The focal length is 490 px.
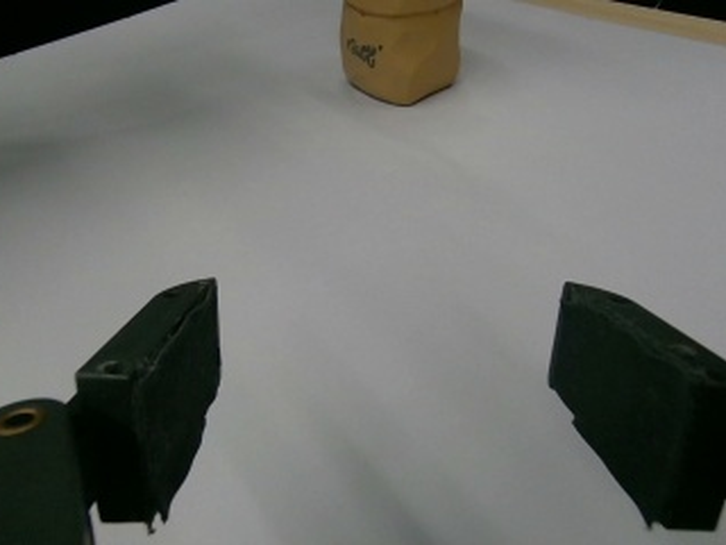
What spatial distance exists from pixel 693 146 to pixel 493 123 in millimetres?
106

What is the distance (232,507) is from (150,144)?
26.2cm

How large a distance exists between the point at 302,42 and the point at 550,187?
0.274 meters

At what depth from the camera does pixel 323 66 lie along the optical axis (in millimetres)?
387

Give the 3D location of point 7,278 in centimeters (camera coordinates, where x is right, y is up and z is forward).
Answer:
(-19.0, -0.3, 25.2)

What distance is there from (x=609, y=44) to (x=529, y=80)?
0.261ft

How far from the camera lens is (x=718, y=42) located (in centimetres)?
40.0

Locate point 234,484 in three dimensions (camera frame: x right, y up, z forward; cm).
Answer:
(-4.4, -7.3, 16.7)

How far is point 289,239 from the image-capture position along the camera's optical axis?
25.1 centimetres

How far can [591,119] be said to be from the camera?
300mm

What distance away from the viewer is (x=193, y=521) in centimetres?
16.0

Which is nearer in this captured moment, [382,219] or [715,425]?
[715,425]

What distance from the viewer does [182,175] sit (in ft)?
0.991

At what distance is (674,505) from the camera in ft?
0.243

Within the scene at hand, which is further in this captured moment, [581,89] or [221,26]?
[221,26]

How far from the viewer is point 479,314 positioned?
20.7 centimetres

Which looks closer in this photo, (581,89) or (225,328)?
(225,328)

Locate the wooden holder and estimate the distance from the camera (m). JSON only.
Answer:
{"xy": [400, 44], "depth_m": 0.303}
